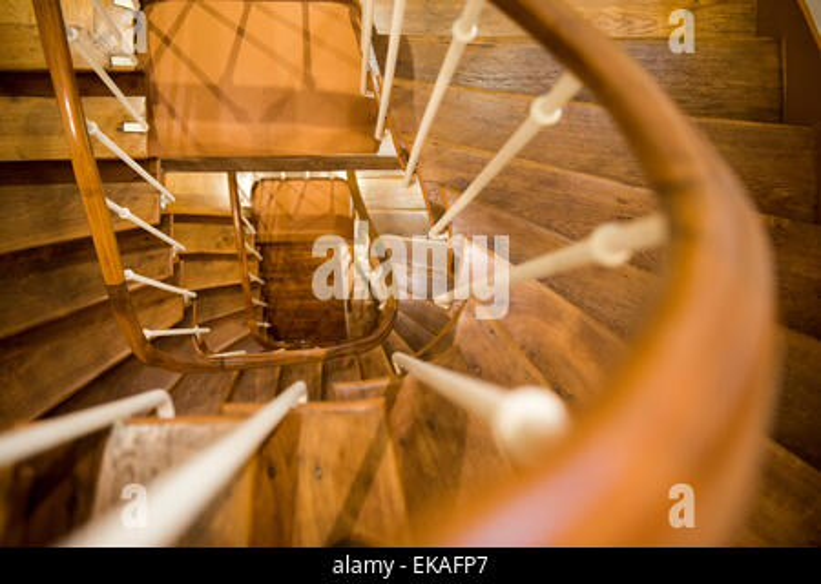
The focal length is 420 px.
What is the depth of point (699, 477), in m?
0.501
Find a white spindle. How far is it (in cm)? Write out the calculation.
Location: (190, 482)
Edge pixels: (70, 546), (307, 393)
Apparent span = sqrt((307 - 70)^2 + (546 - 393)^2) = 282 px
Physical span ≈ 40.0 cm
Depth = focal length * physical span / apparent span = 420 * 40.0 / 282 = 59.6 cm
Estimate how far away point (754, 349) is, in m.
0.546
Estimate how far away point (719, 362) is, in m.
0.527
